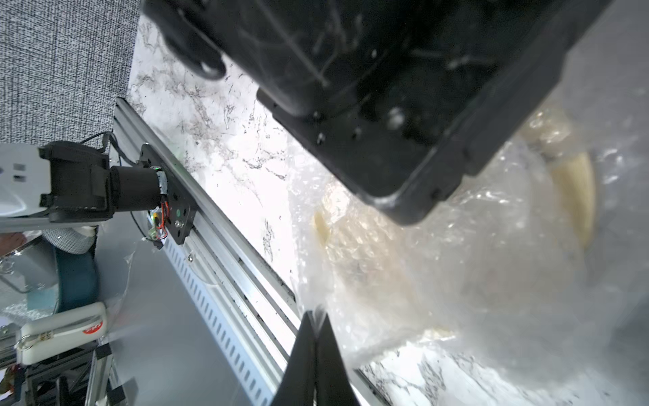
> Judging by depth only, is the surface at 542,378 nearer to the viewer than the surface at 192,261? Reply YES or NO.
YES
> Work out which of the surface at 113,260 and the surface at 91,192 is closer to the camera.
the surface at 91,192
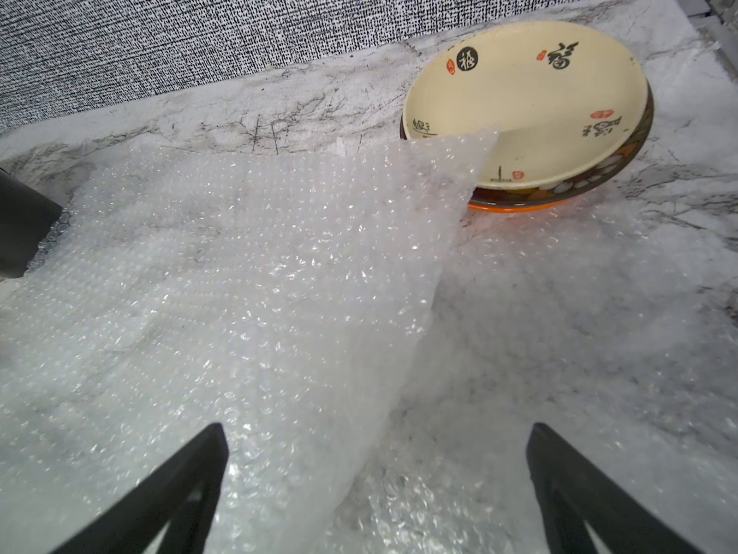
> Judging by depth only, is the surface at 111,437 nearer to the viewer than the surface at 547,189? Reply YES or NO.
NO
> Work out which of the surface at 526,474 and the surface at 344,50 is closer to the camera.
the surface at 526,474
